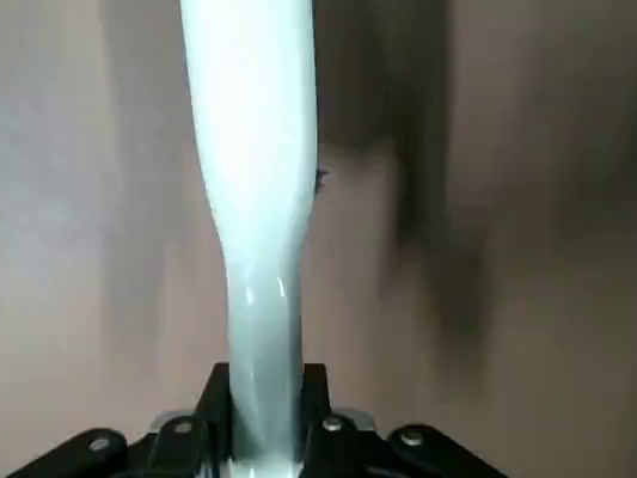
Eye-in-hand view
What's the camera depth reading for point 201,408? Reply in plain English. Somewhere near 12.2 centimeters.
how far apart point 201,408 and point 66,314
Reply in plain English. I get 17.3 centimeters.
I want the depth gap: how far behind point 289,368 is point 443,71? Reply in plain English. Estimated 9.1 centimeters.
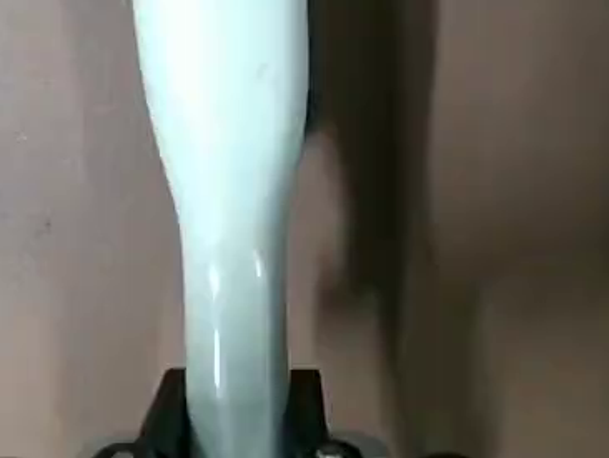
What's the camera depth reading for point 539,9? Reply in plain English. Somewhere near 18.1 centimeters.
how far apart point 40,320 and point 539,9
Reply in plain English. I get 18.0 centimeters.
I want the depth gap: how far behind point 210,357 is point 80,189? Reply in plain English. Estimated 6.7 centimeters.
